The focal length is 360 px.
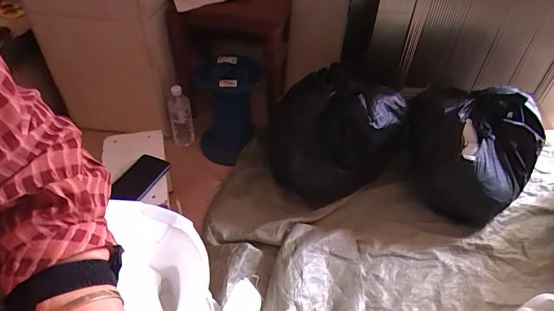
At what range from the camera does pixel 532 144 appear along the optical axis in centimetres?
102.5

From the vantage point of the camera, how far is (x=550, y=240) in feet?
3.33

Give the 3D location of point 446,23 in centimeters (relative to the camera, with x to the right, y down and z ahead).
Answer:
(53.7, -42.0, 114.4)

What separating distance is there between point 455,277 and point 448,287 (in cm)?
3.8

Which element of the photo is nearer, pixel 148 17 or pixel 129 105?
pixel 148 17

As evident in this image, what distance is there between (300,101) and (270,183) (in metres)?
0.26

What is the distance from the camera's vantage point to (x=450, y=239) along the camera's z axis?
961 millimetres

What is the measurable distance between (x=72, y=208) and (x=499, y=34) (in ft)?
4.30

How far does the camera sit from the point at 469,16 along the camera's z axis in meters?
1.12

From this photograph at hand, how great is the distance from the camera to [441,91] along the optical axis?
3.533 feet

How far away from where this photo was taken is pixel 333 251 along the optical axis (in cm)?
91.3

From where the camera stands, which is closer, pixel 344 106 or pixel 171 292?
pixel 171 292

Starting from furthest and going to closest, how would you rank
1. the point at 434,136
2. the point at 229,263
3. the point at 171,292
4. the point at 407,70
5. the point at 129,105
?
the point at 407,70
the point at 129,105
the point at 434,136
the point at 229,263
the point at 171,292

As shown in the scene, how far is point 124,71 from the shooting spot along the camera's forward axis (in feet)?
3.28

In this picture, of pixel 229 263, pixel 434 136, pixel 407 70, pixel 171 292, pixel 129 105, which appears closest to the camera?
pixel 171 292

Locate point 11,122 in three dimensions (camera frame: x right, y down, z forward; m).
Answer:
(-0.187, -0.023, 0.254)

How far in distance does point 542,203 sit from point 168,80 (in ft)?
3.92

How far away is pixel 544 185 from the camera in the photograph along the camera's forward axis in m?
1.16

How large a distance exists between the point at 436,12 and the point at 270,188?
740mm

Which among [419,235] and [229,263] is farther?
[419,235]

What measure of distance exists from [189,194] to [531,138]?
3.202 ft

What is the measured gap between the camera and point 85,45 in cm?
97.2

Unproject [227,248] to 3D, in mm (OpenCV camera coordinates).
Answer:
(-118, 222, 859)
